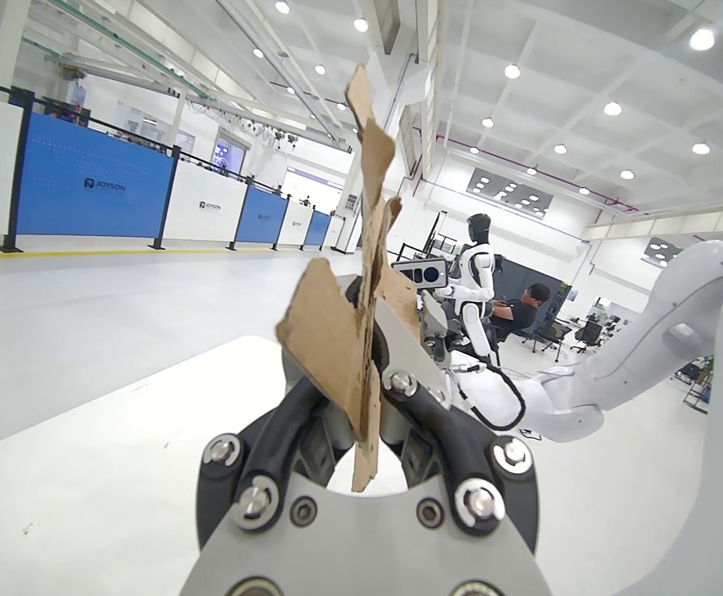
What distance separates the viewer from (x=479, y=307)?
8.331 ft

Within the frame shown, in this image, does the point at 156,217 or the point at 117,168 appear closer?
the point at 117,168

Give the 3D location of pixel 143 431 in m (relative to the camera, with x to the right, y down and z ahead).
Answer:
(-0.325, 0.199, 0.429)

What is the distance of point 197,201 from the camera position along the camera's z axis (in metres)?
3.569

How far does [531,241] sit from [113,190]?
738.3 cm

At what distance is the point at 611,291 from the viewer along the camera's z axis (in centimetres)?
623.6

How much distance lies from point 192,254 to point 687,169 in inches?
306.60

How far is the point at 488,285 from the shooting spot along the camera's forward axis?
2304mm

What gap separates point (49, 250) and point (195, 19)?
4902mm

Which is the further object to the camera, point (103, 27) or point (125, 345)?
point (103, 27)

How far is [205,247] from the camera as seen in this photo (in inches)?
163.26

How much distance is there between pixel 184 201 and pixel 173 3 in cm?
372.8

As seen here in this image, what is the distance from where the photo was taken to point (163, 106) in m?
5.195

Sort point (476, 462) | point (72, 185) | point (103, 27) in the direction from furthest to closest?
point (103, 27)
point (72, 185)
point (476, 462)

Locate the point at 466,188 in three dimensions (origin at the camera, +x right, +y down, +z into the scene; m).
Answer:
(2.502, -2.598, 7.053)

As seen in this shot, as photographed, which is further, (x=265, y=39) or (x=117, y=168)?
(x=265, y=39)

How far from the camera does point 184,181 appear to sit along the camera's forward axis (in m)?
3.302

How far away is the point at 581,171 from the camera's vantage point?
20.110ft

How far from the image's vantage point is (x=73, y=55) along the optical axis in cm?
412.2

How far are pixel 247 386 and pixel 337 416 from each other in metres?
0.599

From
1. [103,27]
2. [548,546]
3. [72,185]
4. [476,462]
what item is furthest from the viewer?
[103,27]

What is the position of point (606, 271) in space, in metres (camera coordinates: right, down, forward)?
(5.354, -0.589, 6.282)

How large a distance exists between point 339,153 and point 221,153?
2469 mm
